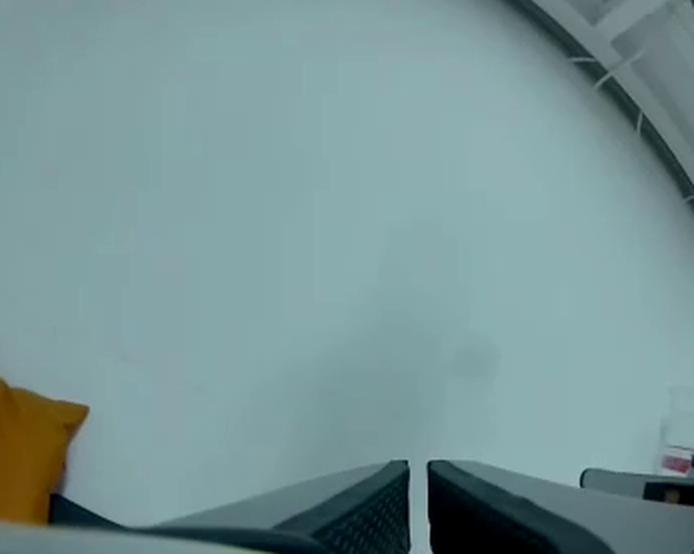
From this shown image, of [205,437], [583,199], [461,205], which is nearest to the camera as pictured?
[205,437]

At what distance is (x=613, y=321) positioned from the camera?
733mm

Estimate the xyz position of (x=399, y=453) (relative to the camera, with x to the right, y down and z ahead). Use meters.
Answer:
(0.091, 0.344, 0.522)

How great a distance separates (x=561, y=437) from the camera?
60.2cm

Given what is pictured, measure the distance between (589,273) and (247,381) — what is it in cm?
96.5

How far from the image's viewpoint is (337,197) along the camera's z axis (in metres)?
0.600

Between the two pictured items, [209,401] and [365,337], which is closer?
[209,401]

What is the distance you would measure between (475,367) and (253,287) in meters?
0.479

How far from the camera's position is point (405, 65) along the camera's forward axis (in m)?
0.721

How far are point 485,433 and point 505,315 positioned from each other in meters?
0.283

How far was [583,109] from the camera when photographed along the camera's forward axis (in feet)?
3.069

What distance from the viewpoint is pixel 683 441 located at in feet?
1.937

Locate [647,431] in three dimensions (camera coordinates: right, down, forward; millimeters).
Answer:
(1099, 558, 683)

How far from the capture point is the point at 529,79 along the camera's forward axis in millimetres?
870

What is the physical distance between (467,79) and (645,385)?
1.228 metres

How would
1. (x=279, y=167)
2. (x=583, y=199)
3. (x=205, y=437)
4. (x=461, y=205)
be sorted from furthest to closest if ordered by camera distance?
(x=583, y=199) → (x=461, y=205) → (x=279, y=167) → (x=205, y=437)

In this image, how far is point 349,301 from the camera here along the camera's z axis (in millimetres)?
565

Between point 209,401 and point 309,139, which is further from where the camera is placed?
point 309,139

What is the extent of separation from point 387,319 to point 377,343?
51 millimetres

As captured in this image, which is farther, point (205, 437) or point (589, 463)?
point (589, 463)

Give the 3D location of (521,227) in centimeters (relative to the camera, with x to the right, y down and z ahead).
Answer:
(45.1, -14.4, 71.0)

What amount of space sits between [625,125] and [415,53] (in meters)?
1.189

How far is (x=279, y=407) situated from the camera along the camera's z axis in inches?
19.64
